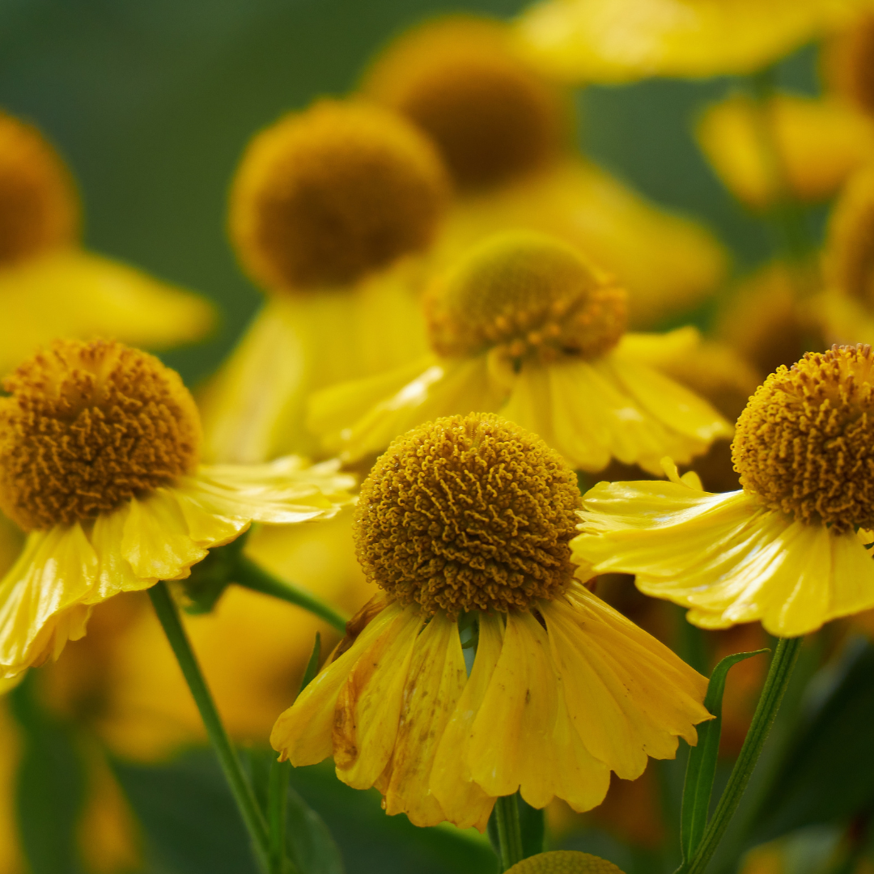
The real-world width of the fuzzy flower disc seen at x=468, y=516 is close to 0.7 inches.
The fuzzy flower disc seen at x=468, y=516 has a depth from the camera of 5.5 inches.
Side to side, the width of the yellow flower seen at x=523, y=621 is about 1.2 inches.
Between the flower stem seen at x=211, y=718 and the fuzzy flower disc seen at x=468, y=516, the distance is 1.1 inches.
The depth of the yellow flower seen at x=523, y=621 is 5.5 inches.
